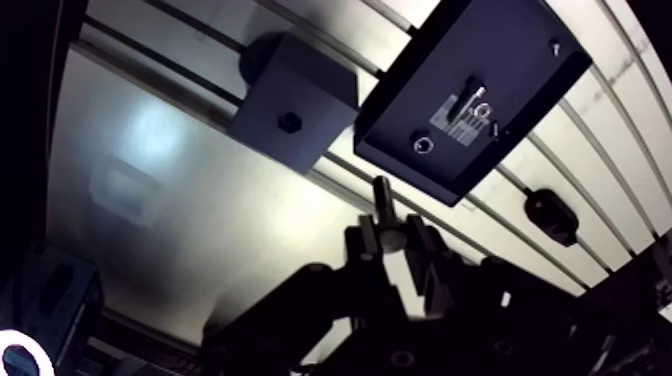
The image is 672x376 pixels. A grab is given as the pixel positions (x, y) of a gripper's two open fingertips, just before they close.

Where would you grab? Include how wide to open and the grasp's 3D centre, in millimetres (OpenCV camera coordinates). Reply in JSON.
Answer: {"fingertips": [[536, 234], [571, 204]], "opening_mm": 60, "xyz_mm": [284, 34, 406]}

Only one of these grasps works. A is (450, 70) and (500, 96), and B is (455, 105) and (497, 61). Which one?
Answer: A

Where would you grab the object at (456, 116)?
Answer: [[449, 88], [486, 105]]

